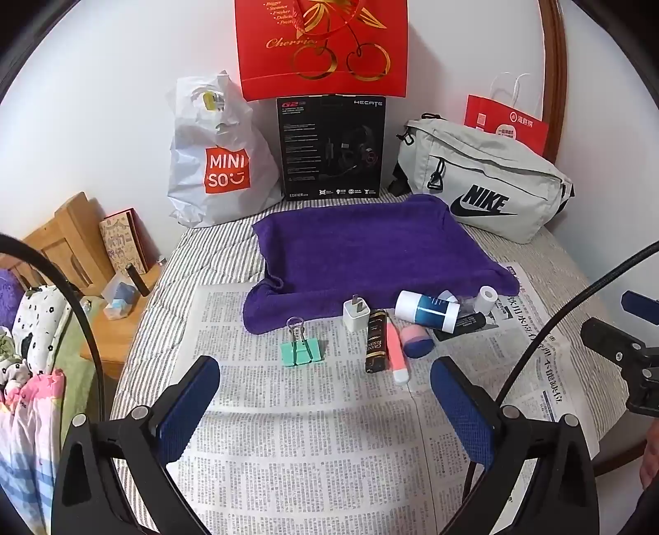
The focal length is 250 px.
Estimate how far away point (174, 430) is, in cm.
6.3
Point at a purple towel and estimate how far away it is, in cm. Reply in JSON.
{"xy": [363, 251], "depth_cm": 39.9}
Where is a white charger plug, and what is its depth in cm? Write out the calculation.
Location: (356, 315)
Endpoints: (342, 314), (370, 314)
Span in the image = 370 - 342 = 28 px
Physical span: about 3.1 cm
Distance from the camera = focal length * physical span / span in the image = 250 * 3.1 / 28 = 27.7 cm
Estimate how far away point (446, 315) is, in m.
0.260
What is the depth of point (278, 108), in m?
0.383
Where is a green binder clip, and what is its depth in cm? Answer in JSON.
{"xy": [301, 350], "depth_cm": 27.2}
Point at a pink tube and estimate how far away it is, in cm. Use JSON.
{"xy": [398, 354], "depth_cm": 26.1}
